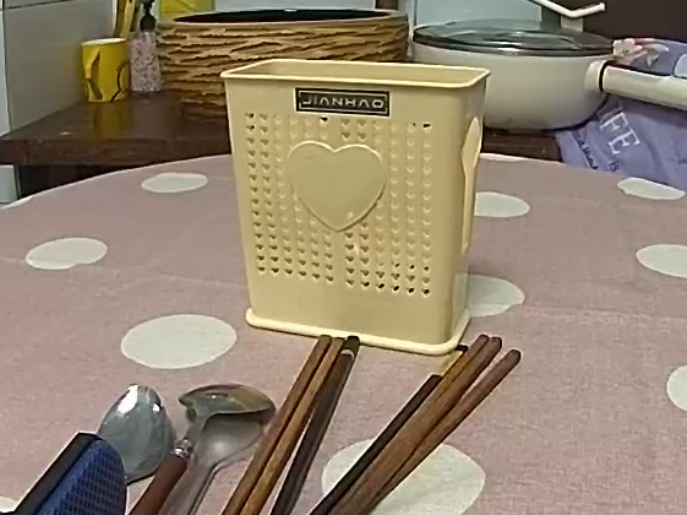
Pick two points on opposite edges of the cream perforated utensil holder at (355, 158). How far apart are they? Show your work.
Actual size ≈ 13.6 cm
Edges: (238, 193), (473, 212)
Size in the image = sqrt((473 - 238)^2 + (212 - 193)^2) = 236 px
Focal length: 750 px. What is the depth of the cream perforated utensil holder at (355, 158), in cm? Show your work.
Distance from the camera = focal length * actual size / size in the image = 750 * 13.6 / 236 = 43.2 cm
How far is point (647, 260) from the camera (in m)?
0.569
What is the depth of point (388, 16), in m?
1.050
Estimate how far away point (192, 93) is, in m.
0.994
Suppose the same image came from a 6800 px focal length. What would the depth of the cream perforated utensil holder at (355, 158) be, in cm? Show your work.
Distance from the camera = focal length * actual size / size in the image = 6800 * 13.6 / 236 = 391.9 cm
